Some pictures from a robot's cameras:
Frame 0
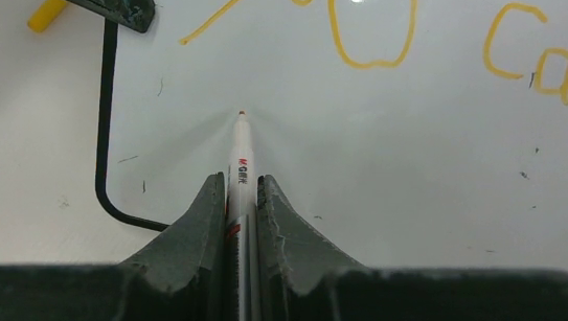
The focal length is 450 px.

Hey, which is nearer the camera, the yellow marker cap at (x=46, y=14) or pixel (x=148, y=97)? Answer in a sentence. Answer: Of pixel (x=148, y=97) and the yellow marker cap at (x=46, y=14), the one nearer the lens is pixel (x=148, y=97).
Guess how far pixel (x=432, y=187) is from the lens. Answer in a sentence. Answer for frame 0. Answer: Pixel (x=432, y=187) sits 23.9 centimetres from the camera.
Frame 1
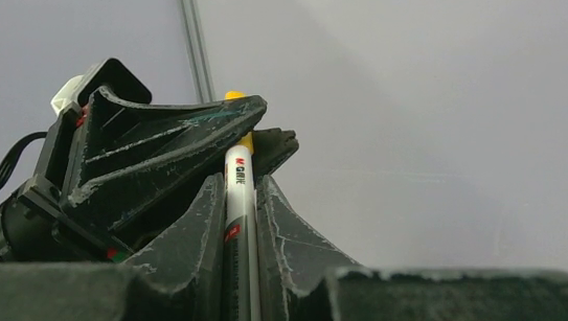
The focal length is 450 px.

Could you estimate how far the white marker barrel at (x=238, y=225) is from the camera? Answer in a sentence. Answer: Along the camera's viewing axis, the white marker barrel at (x=238, y=225) is 12.5 centimetres out.
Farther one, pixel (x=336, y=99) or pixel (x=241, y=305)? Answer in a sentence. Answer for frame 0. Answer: Given pixel (x=336, y=99) and pixel (x=241, y=305), the farther one from the lens is pixel (x=336, y=99).
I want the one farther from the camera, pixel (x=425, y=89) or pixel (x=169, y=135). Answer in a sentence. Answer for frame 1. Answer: Comparing how far pixel (x=425, y=89) and pixel (x=169, y=135) are from the camera, the farther is pixel (x=425, y=89).
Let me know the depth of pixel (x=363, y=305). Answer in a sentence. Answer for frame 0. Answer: Pixel (x=363, y=305) is at a depth of 3.4 centimetres.
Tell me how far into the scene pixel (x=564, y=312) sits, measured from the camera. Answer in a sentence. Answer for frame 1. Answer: The camera is separated from pixel (x=564, y=312) by 3.4 centimetres.
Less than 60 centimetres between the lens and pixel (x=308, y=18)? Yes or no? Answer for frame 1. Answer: no
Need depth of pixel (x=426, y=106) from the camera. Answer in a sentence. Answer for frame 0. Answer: Measured from the camera, pixel (x=426, y=106) is 21.9 centimetres away.
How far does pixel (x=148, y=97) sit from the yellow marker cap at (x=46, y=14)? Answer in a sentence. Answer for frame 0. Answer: The yellow marker cap at (x=46, y=14) and pixel (x=148, y=97) are 15.6 centimetres apart.
